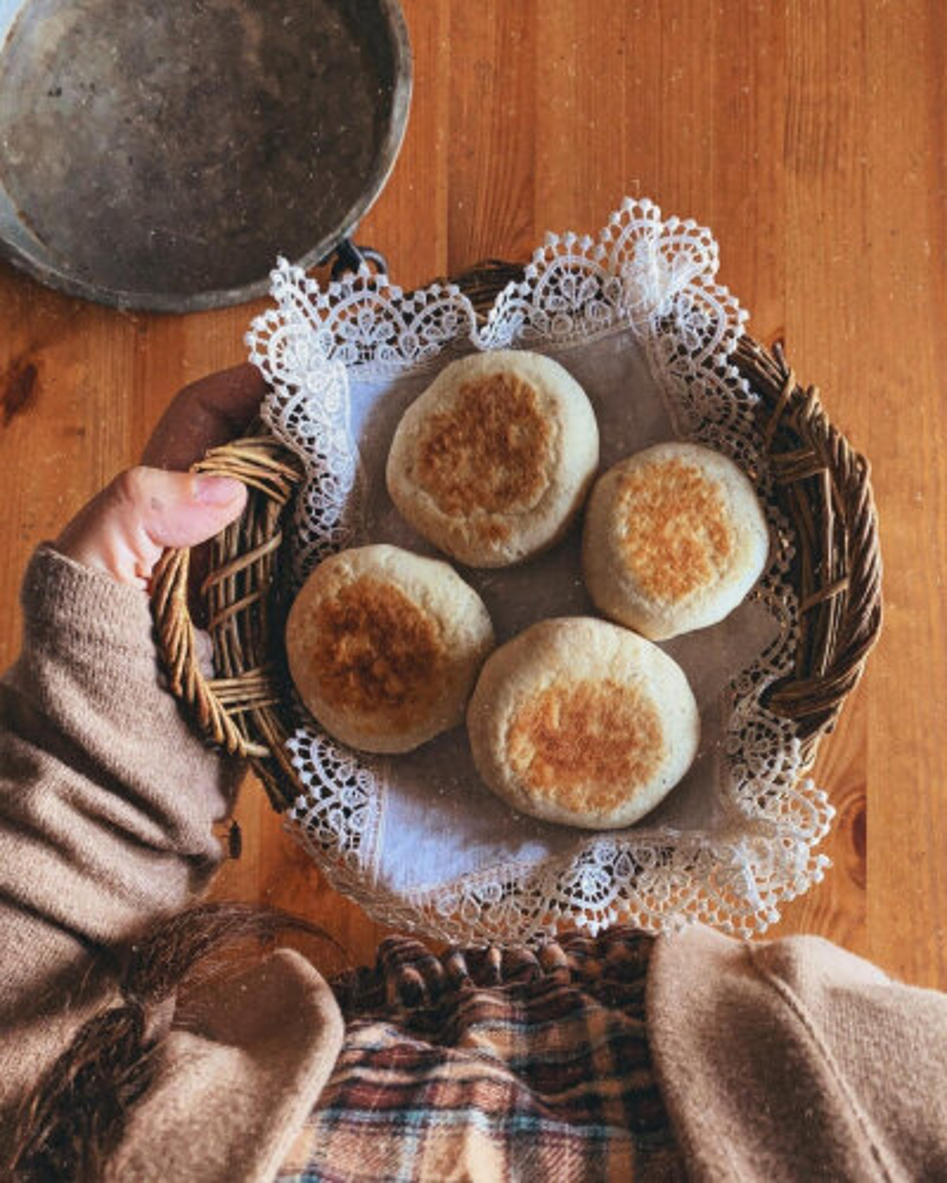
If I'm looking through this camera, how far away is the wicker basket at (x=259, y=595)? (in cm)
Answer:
74.0 cm
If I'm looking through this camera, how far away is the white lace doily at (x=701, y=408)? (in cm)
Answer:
72.9 cm
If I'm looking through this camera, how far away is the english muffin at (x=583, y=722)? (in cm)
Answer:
71.6 cm
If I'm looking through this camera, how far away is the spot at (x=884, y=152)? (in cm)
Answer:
87.1 cm
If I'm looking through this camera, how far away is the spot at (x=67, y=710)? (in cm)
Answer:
67.4 cm
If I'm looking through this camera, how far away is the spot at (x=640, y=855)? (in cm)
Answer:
73.0 cm
